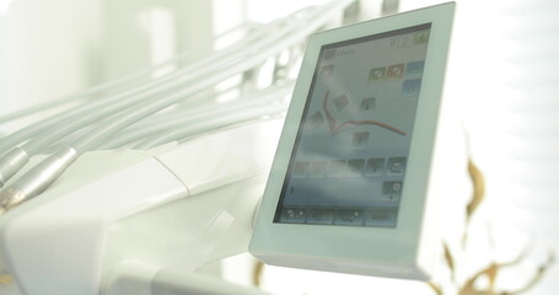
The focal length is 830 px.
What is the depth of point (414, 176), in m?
0.525
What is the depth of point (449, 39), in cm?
56.2
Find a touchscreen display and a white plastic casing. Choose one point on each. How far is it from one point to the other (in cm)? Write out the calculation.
Touchscreen display: at (355, 132), depth ≈ 57.2 cm
White plastic casing: at (414, 200), depth ≈ 51.7 cm
Difference across the image ≈ 5.4 cm
Depth difference = 57.2 − 51.7 = 5.5 cm
Total distance = √(difference across the image² + depth difference²) = √(5.4² + 5.5²) = 7.7 cm
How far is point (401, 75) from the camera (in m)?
0.572
